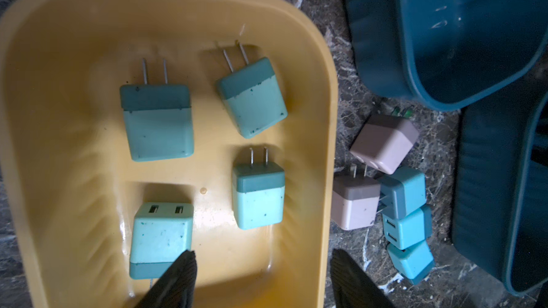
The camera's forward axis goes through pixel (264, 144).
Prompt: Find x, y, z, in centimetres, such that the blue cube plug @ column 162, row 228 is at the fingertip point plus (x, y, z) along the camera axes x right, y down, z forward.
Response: (-7.1, 0.7, 5.2)

